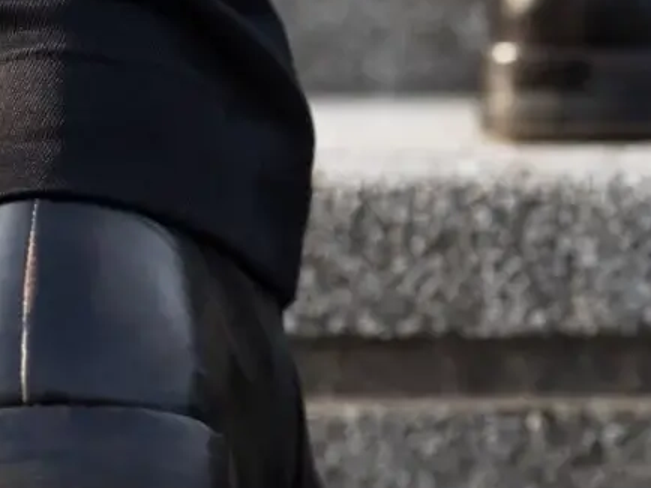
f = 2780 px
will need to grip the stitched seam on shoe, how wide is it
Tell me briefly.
Approximately 0.2 centimetres.
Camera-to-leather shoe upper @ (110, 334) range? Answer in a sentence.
It's about 57.5 centimetres away.
